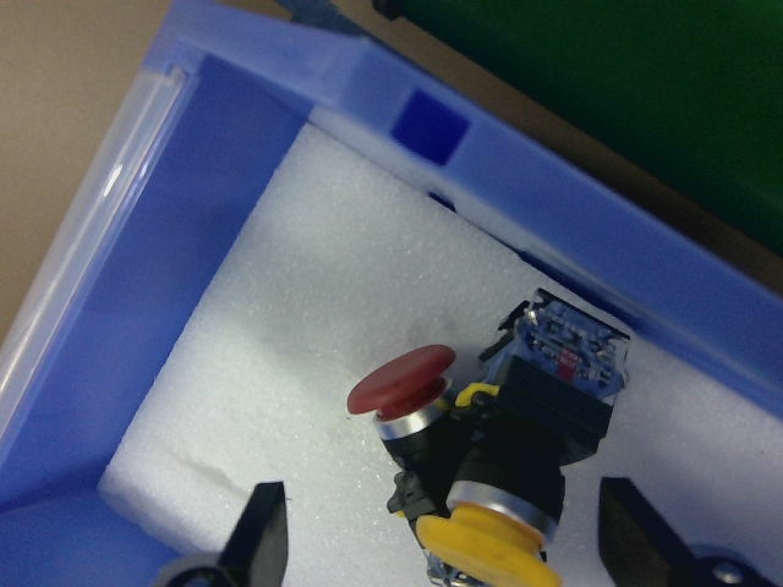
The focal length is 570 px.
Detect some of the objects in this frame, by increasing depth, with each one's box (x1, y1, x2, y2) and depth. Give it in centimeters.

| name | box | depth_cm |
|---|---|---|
| yellow push button switch | [416, 503, 562, 587] | 13.1 |
| blue plastic bin | [0, 0, 783, 587] | 17.1 |
| white foam sheet | [100, 126, 783, 587] | 20.1 |

